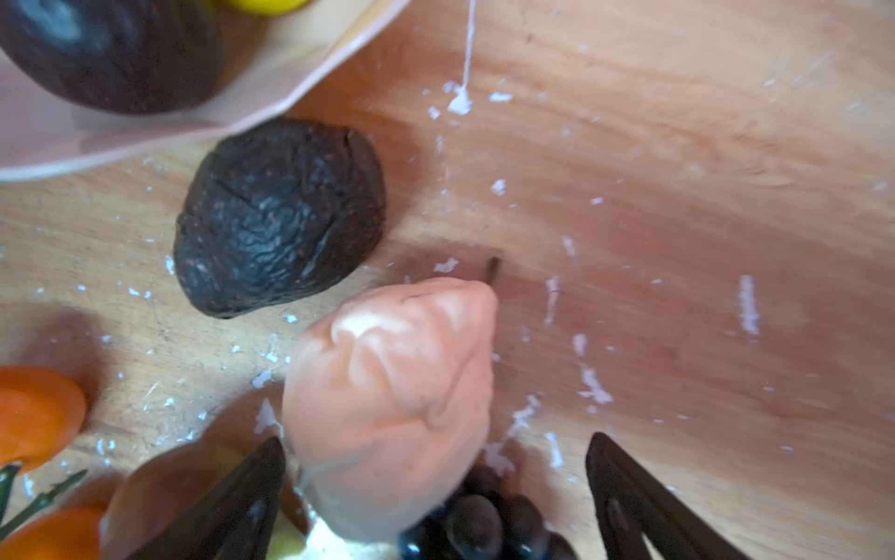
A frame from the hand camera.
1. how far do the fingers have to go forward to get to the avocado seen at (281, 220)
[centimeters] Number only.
2.7
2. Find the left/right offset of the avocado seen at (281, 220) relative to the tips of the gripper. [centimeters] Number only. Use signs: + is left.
+4.8
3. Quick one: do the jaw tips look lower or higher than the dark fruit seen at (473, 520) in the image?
Higher
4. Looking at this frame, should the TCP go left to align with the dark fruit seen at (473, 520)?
No
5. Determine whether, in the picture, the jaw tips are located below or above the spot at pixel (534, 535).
Above
